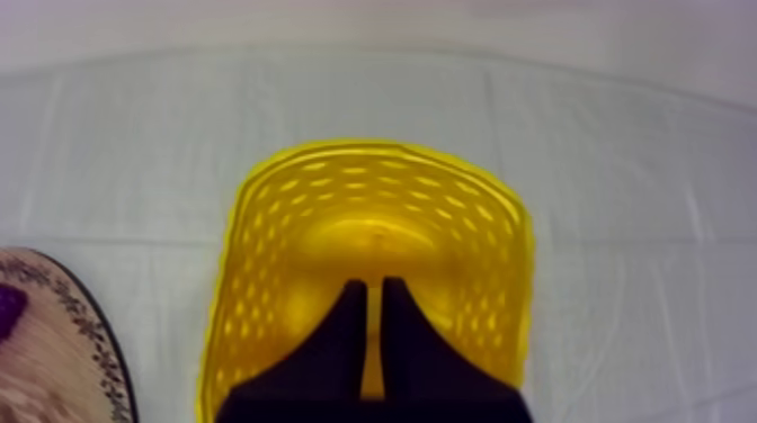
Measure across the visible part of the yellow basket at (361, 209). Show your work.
True size ≈ 18.6 cm
Opposite edges: (216, 288), (532, 250)
Size in the image = sqrt((532 - 216)^2 + (288 - 250)^2) = 318 px
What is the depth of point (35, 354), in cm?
28.4
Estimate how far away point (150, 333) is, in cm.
30.8
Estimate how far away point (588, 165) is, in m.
0.40
